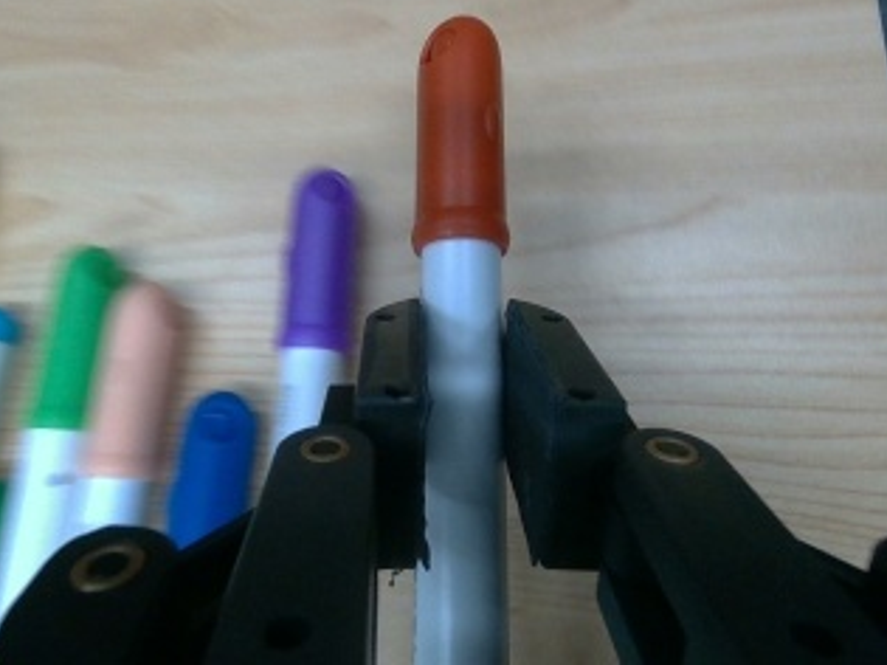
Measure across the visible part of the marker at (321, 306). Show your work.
Real size ~ 1.5 cm
Edge pixels: (284, 304), (349, 308)
Size in the image = sqrt((349 - 284)**2 + (308 - 304)**2) = 65 px
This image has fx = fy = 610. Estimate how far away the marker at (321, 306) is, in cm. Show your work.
Distance = focal length * real size / size in the image = 610 * 1.5 / 65 = 14.1 cm
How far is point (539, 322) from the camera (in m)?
0.095
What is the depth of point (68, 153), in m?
0.182
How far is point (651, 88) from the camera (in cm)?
15.9
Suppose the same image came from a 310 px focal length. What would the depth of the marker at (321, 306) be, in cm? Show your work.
Distance = focal length * real size / size in the image = 310 * 1.5 / 65 = 7.2 cm
